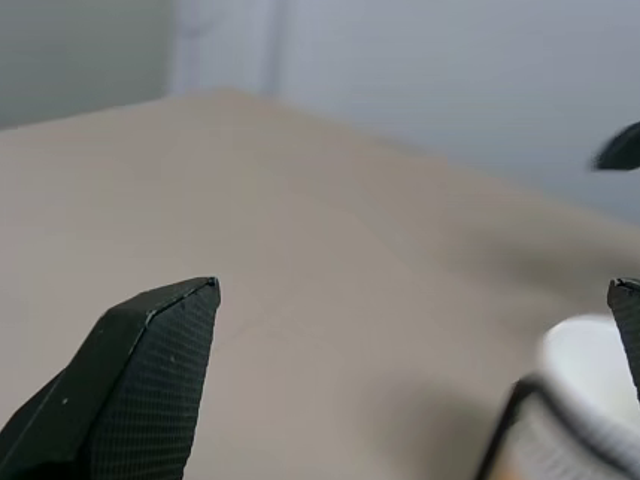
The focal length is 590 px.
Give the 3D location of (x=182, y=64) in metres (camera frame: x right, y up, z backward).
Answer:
(-0.234, 0.301, -1.025)

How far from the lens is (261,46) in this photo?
970 millimetres

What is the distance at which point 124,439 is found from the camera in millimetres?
67

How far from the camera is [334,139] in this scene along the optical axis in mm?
851

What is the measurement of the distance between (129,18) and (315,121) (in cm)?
31.7

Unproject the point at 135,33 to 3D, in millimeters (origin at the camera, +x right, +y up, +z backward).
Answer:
(-281, 316, -913)

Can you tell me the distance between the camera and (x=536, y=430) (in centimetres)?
21.7

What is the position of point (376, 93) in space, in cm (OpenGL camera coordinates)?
(8.8, 22.7, -90.8)

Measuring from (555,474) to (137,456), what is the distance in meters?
0.188

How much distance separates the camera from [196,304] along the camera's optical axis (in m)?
0.093

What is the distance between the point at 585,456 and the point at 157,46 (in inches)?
36.04

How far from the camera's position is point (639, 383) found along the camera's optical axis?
0.090 m

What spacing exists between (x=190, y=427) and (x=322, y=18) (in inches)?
35.59

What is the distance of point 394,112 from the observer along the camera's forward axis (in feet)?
2.965

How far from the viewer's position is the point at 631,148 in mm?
323

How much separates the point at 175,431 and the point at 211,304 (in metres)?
0.024

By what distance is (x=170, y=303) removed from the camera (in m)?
0.083
